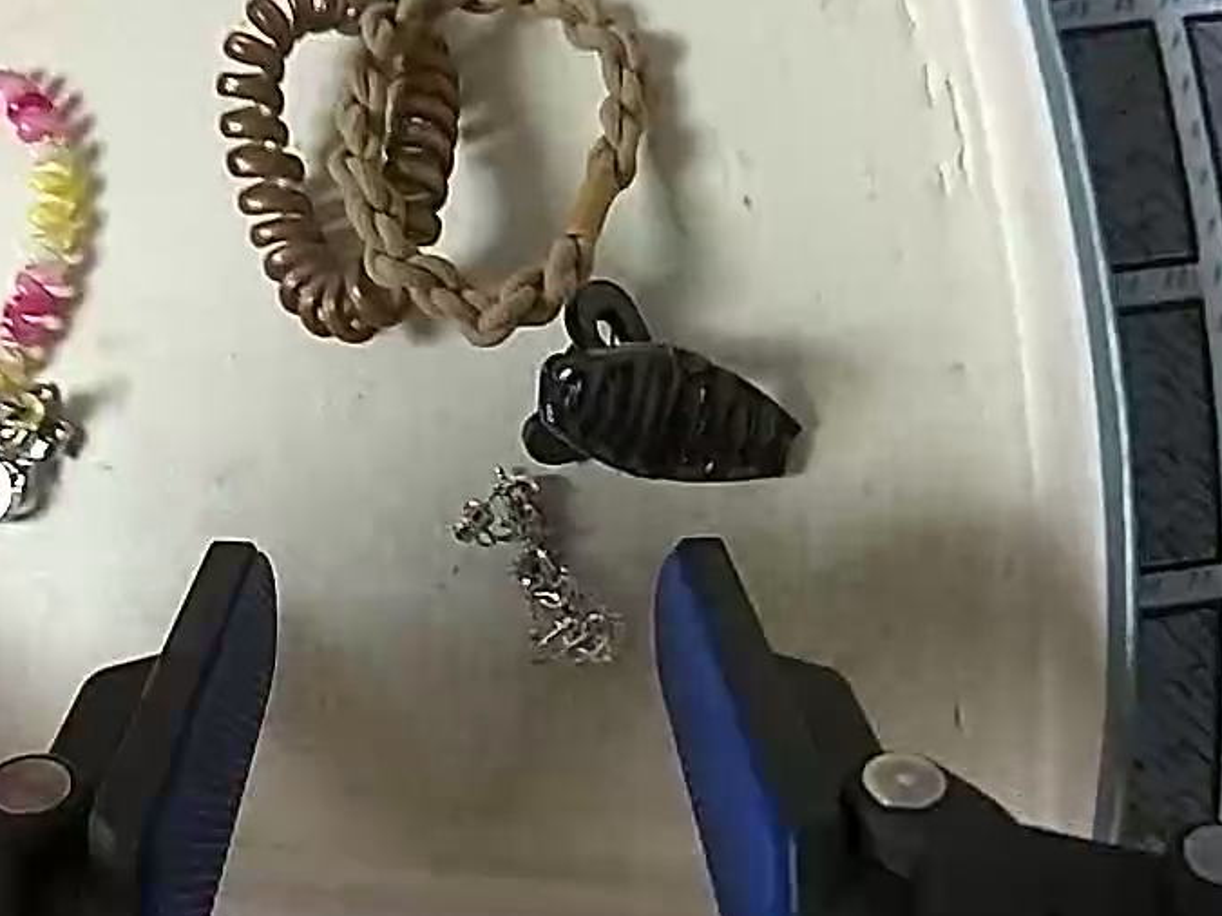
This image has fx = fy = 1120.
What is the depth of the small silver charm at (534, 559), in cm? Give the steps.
Real size ≈ 3.0 cm
Edge pixels: (490, 493), (603, 661)
Size in the image = √((603 - 490)² + (661 - 493)²) = 202 px
Distance = focal length × real size / size in the image = 1120 × 3.0 / 202 = 16.6 cm
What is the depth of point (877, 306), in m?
0.149
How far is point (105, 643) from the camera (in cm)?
18.7
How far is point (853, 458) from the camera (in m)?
0.147
